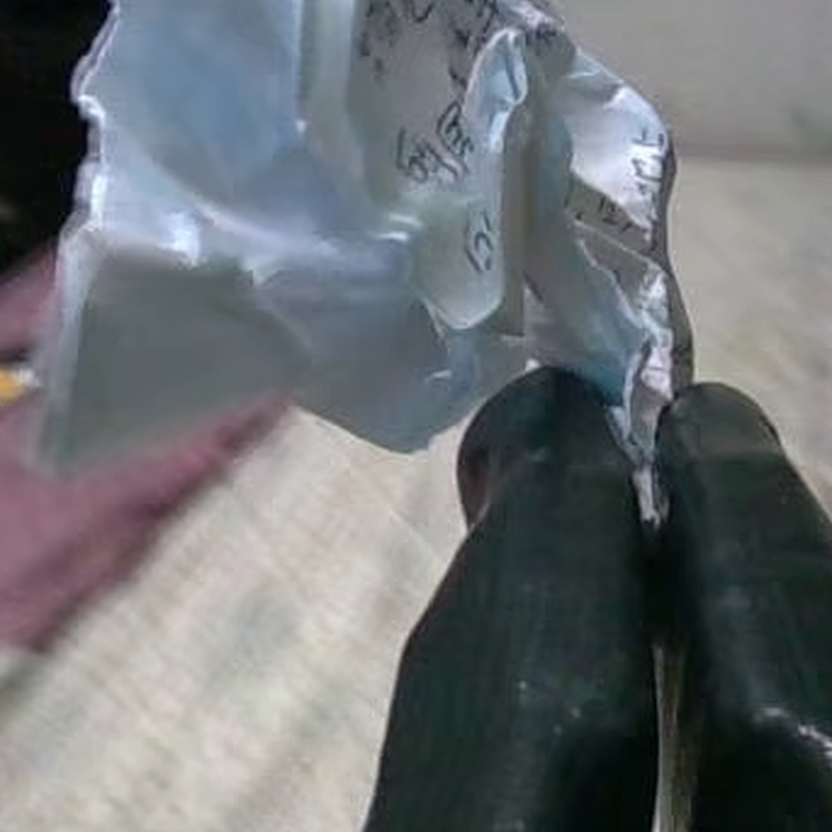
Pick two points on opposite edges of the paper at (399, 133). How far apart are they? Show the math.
Physical size ~ 6.0 cm
Edges: (94, 135), (666, 132)
Size in the image = sqrt((666 - 94)**2 + (135 - 132)**2) = 572 px
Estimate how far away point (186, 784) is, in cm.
54.4
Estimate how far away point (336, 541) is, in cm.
71.1
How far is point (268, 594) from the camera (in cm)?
66.9
